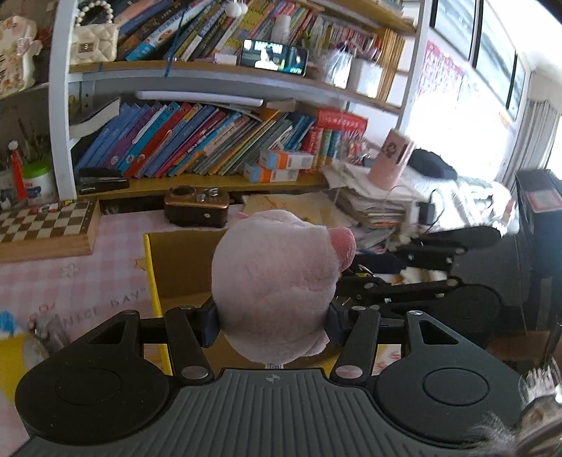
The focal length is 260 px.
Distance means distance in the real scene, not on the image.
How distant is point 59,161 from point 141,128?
0.683 ft

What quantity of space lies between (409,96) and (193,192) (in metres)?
0.714

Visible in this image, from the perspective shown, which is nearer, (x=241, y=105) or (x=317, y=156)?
(x=241, y=105)

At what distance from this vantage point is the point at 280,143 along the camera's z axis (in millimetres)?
705

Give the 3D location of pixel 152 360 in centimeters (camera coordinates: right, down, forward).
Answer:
(-14.5, 15.4, 27.0)

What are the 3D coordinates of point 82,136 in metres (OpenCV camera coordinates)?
(-0.405, -0.209, 0.428)

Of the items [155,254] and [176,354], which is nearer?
[176,354]

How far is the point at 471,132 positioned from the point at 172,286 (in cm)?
216.6

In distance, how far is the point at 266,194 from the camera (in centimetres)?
69.8

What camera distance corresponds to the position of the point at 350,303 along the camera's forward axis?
7.46 inches

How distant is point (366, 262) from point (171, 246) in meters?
0.227

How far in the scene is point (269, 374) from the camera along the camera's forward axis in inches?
2.36

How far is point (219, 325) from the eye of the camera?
0.379 ft

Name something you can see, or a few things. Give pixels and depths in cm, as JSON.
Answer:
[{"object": "pink plush pig", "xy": [278, 281], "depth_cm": 10.6}, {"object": "pink checked tablecloth", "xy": [70, 281], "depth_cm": 33.3}]

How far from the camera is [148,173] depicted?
58.9 cm

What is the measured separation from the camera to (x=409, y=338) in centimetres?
7.3

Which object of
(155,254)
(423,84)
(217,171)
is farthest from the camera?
(423,84)

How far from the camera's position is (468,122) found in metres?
1.369
